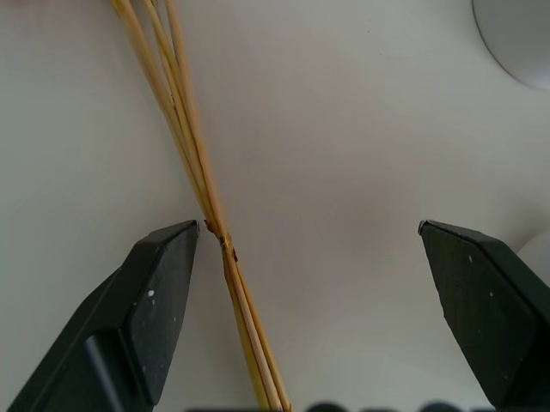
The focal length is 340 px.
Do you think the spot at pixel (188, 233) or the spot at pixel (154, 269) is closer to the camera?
The spot at pixel (154, 269).
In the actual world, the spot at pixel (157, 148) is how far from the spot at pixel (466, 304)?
10.0 cm.
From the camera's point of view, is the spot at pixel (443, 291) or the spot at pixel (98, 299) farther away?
The spot at pixel (443, 291).
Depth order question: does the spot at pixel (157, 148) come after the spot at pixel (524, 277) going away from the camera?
Yes.
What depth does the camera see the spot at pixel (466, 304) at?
7.9 cm.
